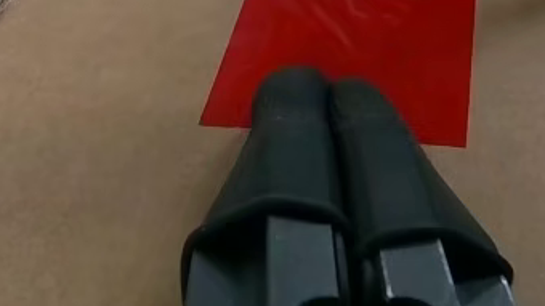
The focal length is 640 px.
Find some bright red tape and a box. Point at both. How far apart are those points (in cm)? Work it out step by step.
Bright red tape: at (382, 20), depth ≈ 12.5 cm
Box: at (26, 213), depth ≈ 10.1 cm
Offset across the image ≈ 6.9 cm
Depth offset = 12.5 - 10.1 = 2.4 cm
Straight-line distance = √(offset across the image² + depth offset²) = √(6.9² + 2.4²) = 7.3 cm
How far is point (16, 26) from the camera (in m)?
0.131
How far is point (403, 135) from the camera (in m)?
0.081
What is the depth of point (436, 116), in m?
0.110
